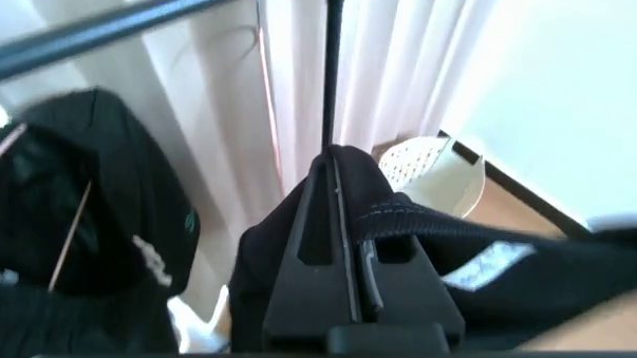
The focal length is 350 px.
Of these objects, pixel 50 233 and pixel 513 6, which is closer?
pixel 50 233

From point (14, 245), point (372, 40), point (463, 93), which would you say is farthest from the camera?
point (463, 93)

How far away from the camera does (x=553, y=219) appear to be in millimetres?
1453

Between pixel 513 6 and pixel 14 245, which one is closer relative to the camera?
pixel 14 245

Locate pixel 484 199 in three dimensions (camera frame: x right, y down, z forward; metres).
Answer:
(0.739, 0.089, 1.543)

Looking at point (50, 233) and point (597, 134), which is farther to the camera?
point (597, 134)

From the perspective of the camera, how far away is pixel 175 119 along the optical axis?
0.609 meters

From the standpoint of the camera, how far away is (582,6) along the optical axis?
1.030m

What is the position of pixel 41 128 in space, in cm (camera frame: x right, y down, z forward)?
(-29.9, -5.5, 36.6)

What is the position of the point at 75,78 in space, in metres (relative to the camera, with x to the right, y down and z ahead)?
(-0.339, -0.140, 0.473)

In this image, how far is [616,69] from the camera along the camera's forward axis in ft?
3.398

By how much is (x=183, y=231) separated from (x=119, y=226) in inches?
7.98

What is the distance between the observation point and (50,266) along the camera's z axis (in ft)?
1.194

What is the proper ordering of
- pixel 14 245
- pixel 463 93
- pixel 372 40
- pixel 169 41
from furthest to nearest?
1. pixel 463 93
2. pixel 372 40
3. pixel 169 41
4. pixel 14 245

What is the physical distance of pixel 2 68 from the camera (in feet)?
0.940

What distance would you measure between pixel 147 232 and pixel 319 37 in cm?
48.5

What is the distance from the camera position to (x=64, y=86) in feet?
1.539

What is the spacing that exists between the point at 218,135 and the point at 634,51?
46.37 inches

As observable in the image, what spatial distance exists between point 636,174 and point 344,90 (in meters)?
1.025

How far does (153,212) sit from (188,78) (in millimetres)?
237

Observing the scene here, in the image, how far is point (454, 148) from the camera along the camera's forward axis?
4.679 ft

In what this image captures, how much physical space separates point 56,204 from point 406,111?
1086mm

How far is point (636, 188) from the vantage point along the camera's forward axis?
1.159 meters
